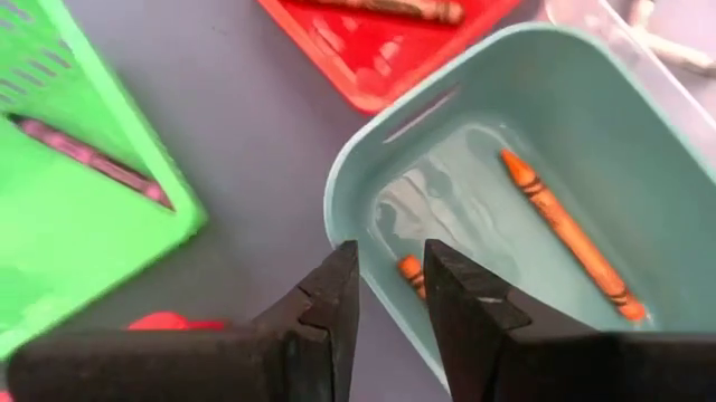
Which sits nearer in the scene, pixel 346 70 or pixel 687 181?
pixel 687 181

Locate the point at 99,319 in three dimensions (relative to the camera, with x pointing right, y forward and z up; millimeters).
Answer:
(-112, 157, -52)

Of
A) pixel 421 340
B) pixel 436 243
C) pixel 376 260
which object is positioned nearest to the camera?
pixel 436 243

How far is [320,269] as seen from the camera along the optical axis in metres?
0.083

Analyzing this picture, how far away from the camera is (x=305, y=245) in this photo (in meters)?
0.161

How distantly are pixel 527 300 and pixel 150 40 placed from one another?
187mm

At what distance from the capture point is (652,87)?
0.106 meters

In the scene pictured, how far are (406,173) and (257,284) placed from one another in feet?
0.269

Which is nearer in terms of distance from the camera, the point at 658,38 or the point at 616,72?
the point at 616,72

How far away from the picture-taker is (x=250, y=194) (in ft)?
0.534

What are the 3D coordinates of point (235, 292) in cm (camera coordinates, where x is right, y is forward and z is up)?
(-5.3, 15.9, -4.0)

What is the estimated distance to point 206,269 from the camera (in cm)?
16.0

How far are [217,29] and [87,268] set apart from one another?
0.122 metres

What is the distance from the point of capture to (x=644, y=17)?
168mm

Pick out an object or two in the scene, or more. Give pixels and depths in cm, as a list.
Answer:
- orange crayon (565, 228): 15.6 cm
- teal tray (627, 156): 12.7 cm

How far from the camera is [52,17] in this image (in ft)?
0.361

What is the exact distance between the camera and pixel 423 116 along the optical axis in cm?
13.2

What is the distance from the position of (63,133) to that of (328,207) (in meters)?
0.135
